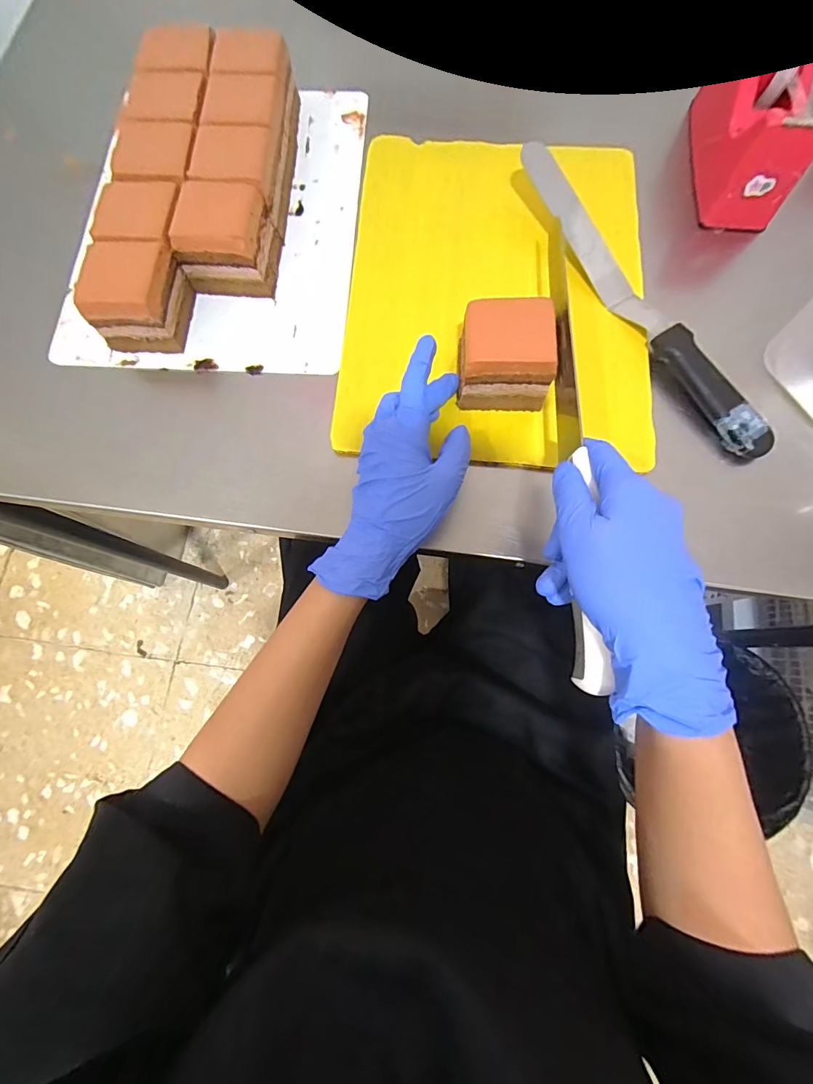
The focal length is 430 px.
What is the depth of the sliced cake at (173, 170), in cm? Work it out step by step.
Endpoints: (222, 29), (165, 354)
Real size ≈ 28.0 cm
Size in the image = √((222 − 165)² + (354 − 29)²) = 330 px
Distance = focal length × real size / size in the image = 430 × 28.0 / 330 = 36.5 cm
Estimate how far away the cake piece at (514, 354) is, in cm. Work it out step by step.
Endpoints: (507, 298), (507, 410)
Real size ≈ 8.4 cm
Size in the image = 410 − 298 = 112 px
Distance = focal length × real size / size in the image = 430 × 8.4 / 112 = 32.2 cm
